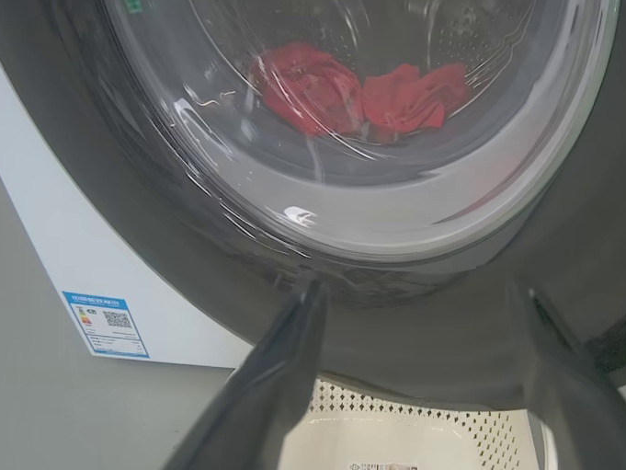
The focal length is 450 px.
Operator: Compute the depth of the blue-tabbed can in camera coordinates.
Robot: The camera can't see the blue-tabbed can from here.
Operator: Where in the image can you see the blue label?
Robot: (105,324)
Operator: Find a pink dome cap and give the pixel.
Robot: This image doesn't seem to have a pink dome cap in it.
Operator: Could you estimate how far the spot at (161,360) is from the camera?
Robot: The spot at (161,360) lies at roughly 616 mm from the camera.
